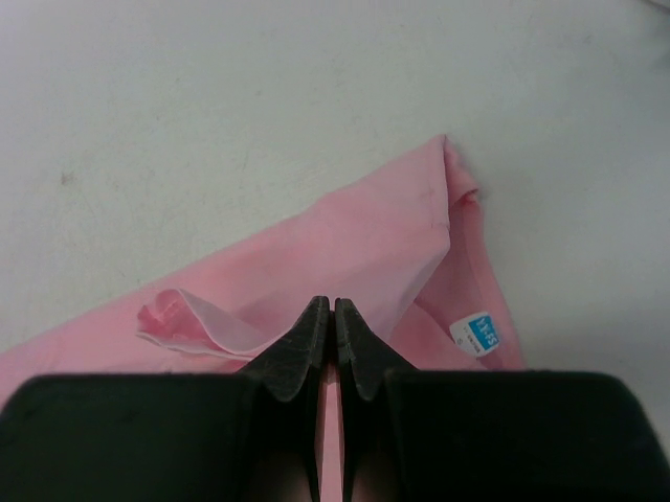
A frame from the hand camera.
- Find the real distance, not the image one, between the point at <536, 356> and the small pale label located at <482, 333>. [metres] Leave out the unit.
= 0.034
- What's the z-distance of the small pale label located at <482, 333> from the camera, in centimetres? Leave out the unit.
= 25.9
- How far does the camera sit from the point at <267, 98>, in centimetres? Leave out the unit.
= 33.2
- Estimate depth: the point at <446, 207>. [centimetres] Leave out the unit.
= 27.6
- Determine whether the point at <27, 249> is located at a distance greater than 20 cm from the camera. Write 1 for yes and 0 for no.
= 1
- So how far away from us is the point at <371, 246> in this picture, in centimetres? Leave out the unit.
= 29.0
